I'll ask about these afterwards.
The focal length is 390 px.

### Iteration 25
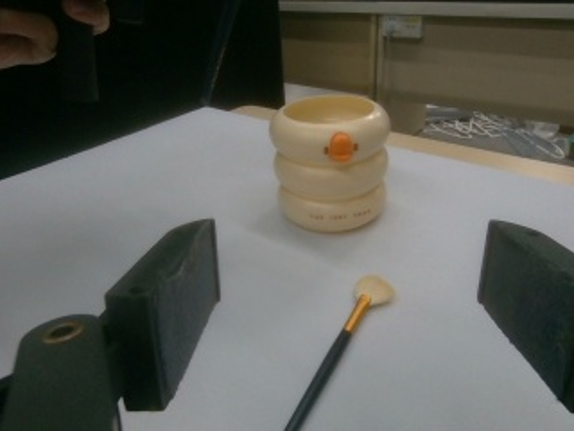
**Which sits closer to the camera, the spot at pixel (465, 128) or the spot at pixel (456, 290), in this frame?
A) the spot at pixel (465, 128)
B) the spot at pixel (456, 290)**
B) the spot at pixel (456, 290)

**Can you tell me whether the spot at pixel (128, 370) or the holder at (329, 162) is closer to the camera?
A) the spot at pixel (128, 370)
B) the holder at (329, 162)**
A) the spot at pixel (128, 370)

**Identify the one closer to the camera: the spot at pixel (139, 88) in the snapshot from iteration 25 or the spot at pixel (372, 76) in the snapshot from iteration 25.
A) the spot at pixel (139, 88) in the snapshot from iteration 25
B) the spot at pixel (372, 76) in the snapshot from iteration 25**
A) the spot at pixel (139, 88) in the snapshot from iteration 25


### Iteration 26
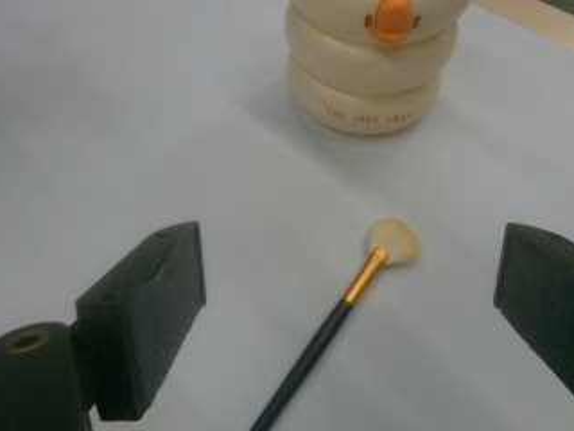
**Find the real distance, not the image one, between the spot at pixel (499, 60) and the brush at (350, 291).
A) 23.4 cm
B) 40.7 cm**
A) 23.4 cm

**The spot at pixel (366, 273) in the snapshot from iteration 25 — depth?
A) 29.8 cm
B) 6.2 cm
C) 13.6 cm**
A) 29.8 cm


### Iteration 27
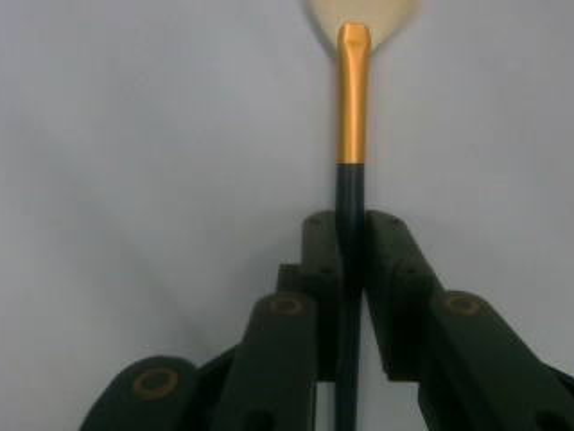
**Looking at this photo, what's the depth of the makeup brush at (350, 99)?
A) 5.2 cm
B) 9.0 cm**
B) 9.0 cm

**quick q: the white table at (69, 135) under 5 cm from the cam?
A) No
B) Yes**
A) No


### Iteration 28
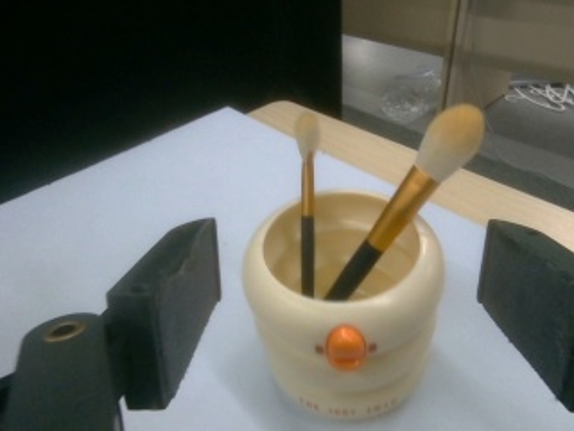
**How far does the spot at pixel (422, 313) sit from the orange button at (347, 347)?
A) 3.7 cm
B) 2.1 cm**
A) 3.7 cm

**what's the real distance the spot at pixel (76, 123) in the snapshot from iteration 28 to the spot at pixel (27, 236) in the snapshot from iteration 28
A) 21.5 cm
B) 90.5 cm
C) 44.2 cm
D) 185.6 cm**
A) 21.5 cm

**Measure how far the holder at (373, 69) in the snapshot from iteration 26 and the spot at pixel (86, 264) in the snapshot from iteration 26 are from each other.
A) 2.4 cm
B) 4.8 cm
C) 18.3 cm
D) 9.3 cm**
C) 18.3 cm

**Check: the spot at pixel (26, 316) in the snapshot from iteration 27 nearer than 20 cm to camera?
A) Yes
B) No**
A) Yes

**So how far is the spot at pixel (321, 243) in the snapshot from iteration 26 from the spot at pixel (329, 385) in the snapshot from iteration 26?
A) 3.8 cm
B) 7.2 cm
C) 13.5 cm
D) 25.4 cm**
B) 7.2 cm

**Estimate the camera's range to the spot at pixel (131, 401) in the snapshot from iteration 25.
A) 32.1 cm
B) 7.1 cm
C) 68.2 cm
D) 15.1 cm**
B) 7.1 cm

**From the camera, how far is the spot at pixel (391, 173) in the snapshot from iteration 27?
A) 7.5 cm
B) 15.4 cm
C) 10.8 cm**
C) 10.8 cm

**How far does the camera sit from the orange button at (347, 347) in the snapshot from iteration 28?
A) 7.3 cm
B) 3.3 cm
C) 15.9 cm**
C) 15.9 cm

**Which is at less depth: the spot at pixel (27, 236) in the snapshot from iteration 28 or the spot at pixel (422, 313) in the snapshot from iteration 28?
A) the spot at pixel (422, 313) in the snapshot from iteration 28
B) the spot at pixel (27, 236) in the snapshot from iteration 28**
A) the spot at pixel (422, 313) in the snapshot from iteration 28

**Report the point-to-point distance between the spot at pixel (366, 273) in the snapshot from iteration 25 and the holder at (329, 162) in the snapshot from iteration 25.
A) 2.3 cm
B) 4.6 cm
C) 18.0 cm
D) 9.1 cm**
D) 9.1 cm

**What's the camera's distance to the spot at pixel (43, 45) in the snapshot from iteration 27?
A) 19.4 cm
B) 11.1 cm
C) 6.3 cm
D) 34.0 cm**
B) 11.1 cm

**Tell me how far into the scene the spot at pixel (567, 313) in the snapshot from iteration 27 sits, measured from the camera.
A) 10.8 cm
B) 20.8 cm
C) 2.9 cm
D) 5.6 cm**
A) 10.8 cm

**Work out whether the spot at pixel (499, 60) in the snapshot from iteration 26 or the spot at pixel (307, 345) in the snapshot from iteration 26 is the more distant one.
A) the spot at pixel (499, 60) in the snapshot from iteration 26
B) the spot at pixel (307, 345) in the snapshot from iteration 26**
A) the spot at pixel (499, 60) in the snapshot from iteration 26

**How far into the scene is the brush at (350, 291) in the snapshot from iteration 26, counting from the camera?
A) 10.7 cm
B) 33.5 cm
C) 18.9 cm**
C) 18.9 cm

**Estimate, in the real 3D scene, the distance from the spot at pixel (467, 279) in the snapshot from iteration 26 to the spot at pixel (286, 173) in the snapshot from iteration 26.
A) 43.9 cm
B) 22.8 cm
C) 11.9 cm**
C) 11.9 cm

